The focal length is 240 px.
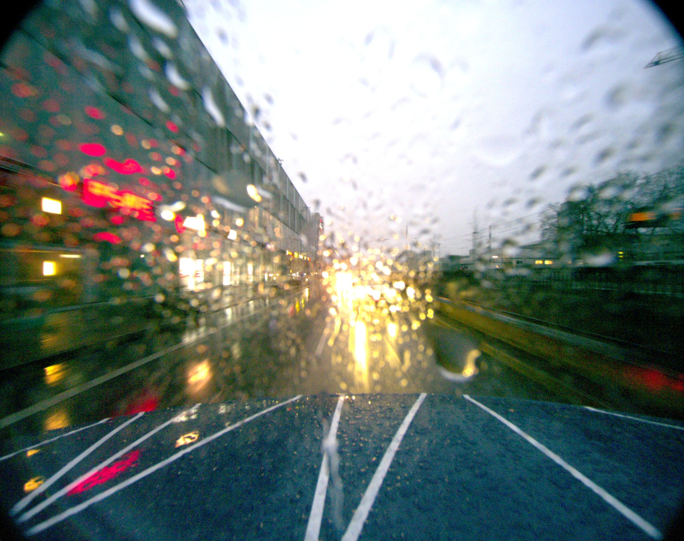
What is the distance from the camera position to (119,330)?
7.01 m

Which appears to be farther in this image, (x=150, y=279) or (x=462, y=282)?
(x=150, y=279)

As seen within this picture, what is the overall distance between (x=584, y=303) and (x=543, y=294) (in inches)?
111

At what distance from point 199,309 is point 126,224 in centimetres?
618

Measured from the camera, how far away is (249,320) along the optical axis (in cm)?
889

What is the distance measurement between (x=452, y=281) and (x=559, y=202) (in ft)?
193

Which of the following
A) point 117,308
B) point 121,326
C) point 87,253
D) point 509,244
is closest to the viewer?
point 121,326

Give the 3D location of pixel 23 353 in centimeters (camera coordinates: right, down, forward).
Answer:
(-656, 164, 493)

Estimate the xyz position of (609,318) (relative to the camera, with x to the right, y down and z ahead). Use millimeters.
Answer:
(8818, 1489, 7958)

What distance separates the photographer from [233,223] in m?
21.3

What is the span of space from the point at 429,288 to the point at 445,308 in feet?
6.82

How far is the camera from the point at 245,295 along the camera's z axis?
1697 centimetres

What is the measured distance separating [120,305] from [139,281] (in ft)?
4.84

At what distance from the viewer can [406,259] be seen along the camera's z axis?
43.7 metres

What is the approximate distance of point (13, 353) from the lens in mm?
4983

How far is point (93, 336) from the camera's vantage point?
6.29m

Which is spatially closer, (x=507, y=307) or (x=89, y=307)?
(x=89, y=307)

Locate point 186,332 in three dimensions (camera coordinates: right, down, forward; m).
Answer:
(-5.76, 2.19, 8.84)

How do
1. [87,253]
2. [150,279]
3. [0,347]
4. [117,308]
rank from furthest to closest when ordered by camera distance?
[150,279], [117,308], [87,253], [0,347]

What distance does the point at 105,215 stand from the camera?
10.4m

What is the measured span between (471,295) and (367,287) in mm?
5130

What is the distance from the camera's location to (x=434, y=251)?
28745 millimetres

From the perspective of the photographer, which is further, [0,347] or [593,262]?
[593,262]
